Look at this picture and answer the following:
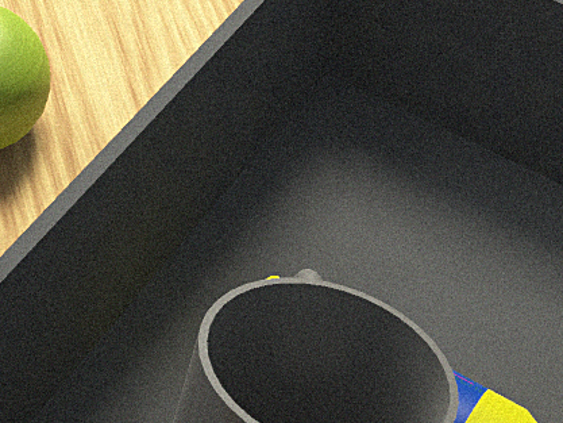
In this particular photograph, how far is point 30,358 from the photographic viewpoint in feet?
1.85

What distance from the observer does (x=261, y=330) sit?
46.9 cm

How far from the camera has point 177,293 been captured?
0.65 metres

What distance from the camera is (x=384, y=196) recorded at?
0.70 m

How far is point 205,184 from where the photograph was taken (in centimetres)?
66.2

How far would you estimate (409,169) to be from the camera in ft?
2.34

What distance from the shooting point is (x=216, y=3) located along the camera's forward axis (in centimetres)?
79.1

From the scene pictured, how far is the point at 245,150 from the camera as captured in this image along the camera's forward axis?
27.24 inches

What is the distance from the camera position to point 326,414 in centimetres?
49.5
